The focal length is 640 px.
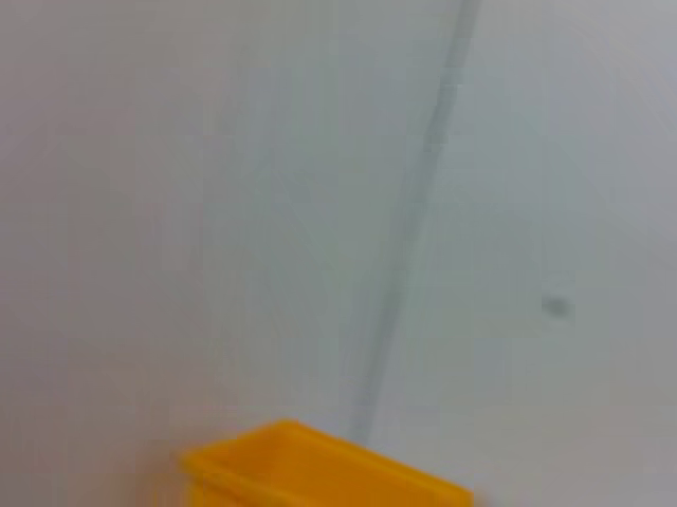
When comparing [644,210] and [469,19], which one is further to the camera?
[469,19]

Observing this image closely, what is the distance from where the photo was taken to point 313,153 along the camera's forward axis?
0.616 metres

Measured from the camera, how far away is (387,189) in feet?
2.548

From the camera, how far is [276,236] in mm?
598

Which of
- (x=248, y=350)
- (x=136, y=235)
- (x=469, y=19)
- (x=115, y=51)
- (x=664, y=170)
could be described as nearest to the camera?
(x=115, y=51)

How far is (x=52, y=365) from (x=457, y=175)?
54.3 centimetres

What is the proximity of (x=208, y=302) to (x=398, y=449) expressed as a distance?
1.344 ft

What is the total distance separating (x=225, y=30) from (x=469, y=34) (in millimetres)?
430

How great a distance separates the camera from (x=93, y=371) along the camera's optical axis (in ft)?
1.473

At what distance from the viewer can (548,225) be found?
761 millimetres

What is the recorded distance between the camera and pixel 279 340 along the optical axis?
0.650 metres

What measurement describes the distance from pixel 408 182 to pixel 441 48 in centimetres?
16.9

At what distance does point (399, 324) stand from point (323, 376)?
135 mm

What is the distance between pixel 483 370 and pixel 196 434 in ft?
1.238

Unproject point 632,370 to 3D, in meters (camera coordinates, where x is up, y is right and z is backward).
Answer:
(-0.127, 0.334, -0.723)

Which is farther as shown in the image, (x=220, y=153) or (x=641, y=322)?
(x=641, y=322)

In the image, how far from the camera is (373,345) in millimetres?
851

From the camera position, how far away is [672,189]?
2.326ft

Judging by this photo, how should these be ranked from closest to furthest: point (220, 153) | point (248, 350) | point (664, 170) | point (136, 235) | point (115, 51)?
1. point (115, 51)
2. point (136, 235)
3. point (220, 153)
4. point (248, 350)
5. point (664, 170)

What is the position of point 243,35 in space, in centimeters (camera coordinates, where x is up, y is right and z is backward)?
(16.9, -6.7, -49.4)

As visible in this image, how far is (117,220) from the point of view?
0.434 metres

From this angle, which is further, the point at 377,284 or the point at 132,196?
the point at 377,284

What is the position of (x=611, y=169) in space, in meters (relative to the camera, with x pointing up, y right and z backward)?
(0.098, 0.317, -0.734)
